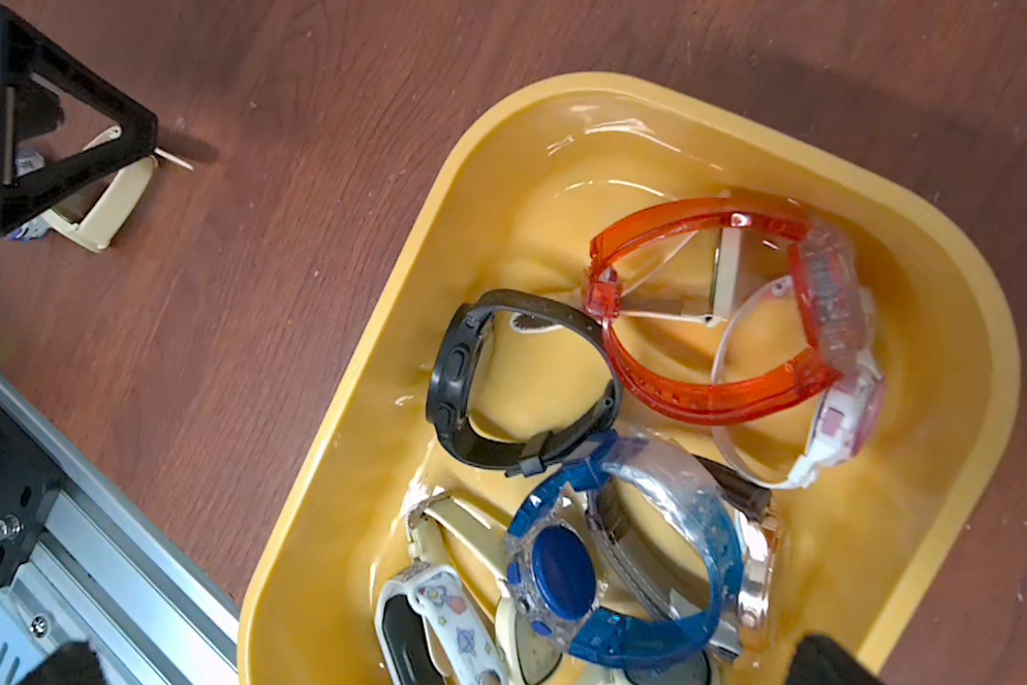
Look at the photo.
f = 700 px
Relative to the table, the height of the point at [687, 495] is 4.5 centimeters.
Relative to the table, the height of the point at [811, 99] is 0.0 centimeters.
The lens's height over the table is 27.2 centimeters.
